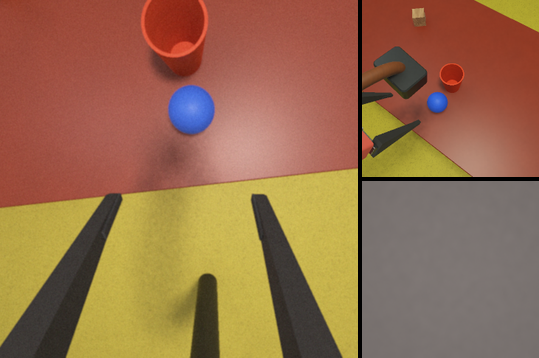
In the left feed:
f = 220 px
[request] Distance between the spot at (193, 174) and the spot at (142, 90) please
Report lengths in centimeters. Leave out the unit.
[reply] 13.8
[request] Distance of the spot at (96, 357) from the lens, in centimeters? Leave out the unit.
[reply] 114.6
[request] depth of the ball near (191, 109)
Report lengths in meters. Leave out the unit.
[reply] 0.243
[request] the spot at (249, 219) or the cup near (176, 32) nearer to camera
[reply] cup near (176, 32)
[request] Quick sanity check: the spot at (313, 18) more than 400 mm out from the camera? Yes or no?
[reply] no
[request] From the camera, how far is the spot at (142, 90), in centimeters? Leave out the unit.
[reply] 30.8
